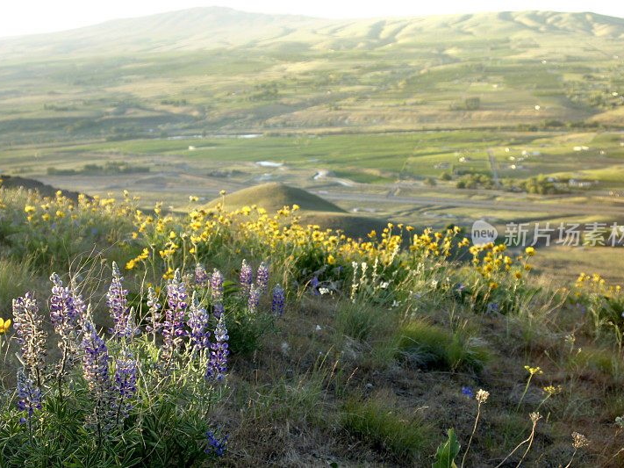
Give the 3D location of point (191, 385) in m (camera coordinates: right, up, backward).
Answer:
(-0.52, -0.65, -2.10)

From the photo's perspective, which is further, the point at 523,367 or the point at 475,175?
the point at 475,175

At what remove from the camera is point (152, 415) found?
2.01m

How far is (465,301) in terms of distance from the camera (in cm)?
554

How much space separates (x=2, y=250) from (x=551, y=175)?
58.4m

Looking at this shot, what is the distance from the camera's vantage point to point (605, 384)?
407 cm

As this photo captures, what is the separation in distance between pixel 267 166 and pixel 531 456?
184 ft

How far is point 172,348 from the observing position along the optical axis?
2.08m

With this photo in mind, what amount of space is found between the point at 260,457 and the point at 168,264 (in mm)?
2414

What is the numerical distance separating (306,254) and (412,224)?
75.6 feet

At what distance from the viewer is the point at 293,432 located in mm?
2657

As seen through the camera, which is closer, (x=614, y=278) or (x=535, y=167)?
(x=614, y=278)

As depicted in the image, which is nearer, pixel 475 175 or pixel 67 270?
pixel 67 270

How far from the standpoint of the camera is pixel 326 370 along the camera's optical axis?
3.16 metres

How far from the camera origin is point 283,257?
522cm

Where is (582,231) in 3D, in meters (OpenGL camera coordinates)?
(18.05, 0.18, -32.61)

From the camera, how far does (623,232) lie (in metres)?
32.4

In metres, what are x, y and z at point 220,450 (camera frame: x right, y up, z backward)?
(-0.39, -0.93, -2.11)

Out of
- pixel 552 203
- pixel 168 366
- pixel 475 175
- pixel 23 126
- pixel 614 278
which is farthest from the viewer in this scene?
pixel 23 126

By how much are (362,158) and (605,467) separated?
64954 mm

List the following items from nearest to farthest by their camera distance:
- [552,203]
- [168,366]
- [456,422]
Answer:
[168,366] < [456,422] < [552,203]

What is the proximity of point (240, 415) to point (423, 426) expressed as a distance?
1.11 m

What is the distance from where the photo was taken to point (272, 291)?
440 centimetres
